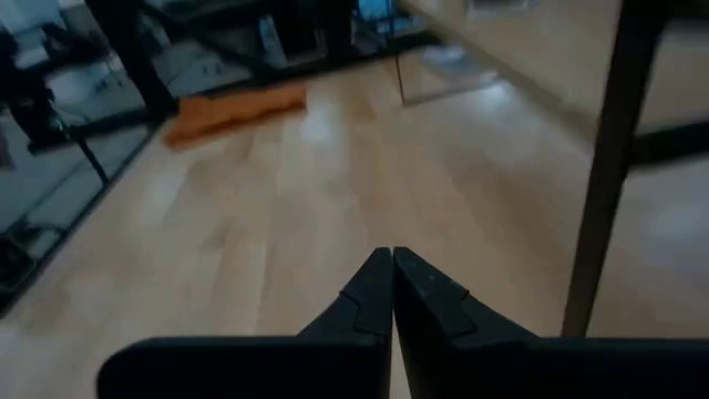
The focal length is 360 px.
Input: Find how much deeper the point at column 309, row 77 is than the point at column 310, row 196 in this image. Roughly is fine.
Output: 0.33 m
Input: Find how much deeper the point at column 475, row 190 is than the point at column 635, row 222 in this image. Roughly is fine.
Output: 0.07 m
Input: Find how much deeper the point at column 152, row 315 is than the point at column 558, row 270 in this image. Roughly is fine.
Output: 0.05 m
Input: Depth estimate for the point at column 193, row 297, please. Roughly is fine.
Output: 0.28 m
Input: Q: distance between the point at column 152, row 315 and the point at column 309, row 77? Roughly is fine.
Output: 0.53 m
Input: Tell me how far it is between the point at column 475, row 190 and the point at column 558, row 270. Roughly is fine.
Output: 0.10 m
